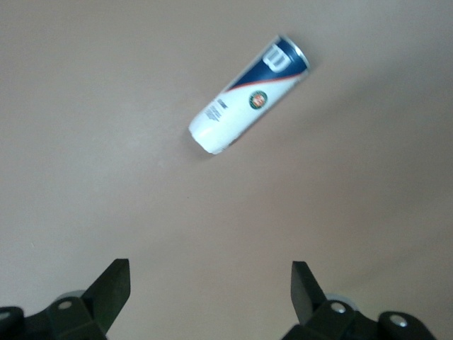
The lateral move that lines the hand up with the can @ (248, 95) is 4 cm to the right.
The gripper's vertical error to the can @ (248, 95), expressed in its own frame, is 16 cm up.
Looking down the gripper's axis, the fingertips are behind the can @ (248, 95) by 27 cm.
